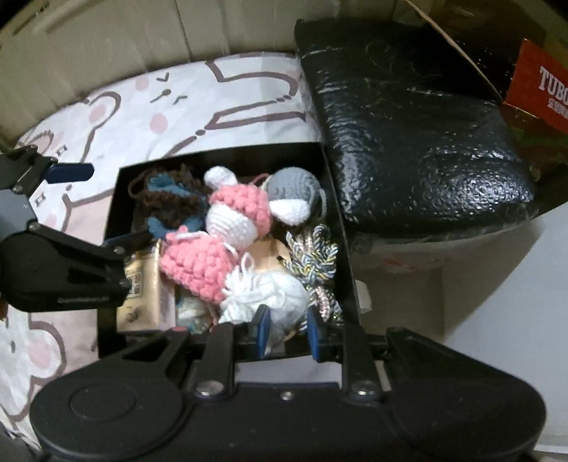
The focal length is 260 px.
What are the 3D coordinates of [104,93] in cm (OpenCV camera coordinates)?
(-35.3, -29.3, 33.8)

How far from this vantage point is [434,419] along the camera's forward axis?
4.1 cm

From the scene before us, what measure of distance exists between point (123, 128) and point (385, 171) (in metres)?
0.376

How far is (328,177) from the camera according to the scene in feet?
0.619

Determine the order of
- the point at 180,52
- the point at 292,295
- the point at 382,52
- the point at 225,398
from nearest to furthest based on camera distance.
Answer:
1. the point at 225,398
2. the point at 292,295
3. the point at 382,52
4. the point at 180,52

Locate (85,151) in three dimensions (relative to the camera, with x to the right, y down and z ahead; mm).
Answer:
(-319, -150, 293)

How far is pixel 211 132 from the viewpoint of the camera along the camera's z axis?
12.02 inches

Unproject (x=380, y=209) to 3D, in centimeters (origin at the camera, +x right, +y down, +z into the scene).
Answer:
(6.3, -2.7, 17.5)

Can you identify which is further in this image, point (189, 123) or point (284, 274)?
point (189, 123)

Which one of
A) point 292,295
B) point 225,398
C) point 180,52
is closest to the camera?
point 225,398

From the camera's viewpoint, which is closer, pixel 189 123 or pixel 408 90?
pixel 408 90

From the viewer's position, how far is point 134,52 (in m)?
0.296

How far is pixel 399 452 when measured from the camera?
36mm

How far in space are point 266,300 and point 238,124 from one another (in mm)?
252

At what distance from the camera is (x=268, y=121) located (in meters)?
0.314

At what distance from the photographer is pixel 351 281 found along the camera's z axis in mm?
168

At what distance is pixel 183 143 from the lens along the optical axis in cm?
29.8

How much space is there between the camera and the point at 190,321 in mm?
185

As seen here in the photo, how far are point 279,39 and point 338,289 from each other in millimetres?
395

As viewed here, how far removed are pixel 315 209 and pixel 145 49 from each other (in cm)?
42.4

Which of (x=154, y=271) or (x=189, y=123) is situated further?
(x=189, y=123)

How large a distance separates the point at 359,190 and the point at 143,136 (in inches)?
12.07

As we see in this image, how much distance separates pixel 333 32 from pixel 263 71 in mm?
135
